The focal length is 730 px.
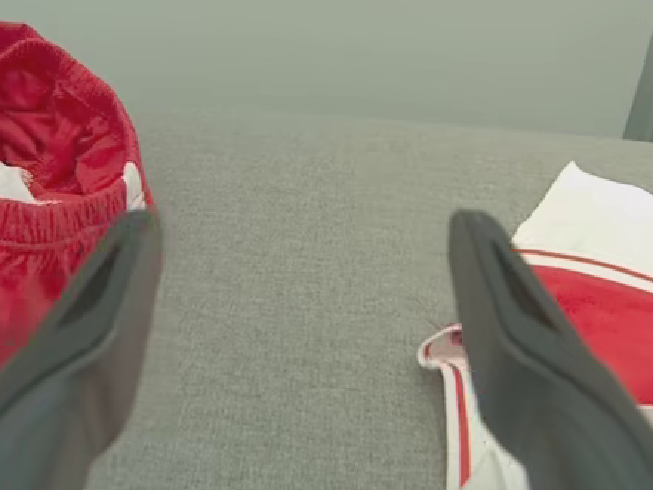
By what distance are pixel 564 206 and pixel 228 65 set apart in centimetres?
49.5

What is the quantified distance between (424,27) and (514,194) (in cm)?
40.3

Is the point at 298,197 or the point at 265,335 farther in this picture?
the point at 298,197

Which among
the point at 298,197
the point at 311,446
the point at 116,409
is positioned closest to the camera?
the point at 116,409

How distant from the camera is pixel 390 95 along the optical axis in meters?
0.812

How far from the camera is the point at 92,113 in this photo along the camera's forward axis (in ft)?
1.233

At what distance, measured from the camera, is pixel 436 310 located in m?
0.327

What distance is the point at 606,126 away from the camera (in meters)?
0.824

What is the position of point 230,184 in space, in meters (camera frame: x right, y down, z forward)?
(-0.055, -0.035, 0.410)

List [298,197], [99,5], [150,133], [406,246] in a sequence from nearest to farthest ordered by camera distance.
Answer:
1. [406,246]
2. [298,197]
3. [150,133]
4. [99,5]

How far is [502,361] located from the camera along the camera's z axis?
0.291ft

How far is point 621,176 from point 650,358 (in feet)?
0.613

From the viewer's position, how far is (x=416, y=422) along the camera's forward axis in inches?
10.83

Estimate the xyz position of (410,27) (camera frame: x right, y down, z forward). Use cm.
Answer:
(9.0, -23.5, 77.1)

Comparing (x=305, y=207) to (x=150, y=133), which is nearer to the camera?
(x=305, y=207)

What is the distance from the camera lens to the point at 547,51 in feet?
2.561

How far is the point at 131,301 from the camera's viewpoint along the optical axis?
8.8 cm

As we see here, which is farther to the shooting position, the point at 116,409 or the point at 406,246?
the point at 406,246

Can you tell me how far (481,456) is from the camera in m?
0.256

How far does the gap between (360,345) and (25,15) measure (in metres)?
0.654

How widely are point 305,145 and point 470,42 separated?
0.388 m

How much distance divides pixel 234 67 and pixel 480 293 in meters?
0.742

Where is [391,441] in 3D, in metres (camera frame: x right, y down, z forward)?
(0.023, 0.070, 0.268)
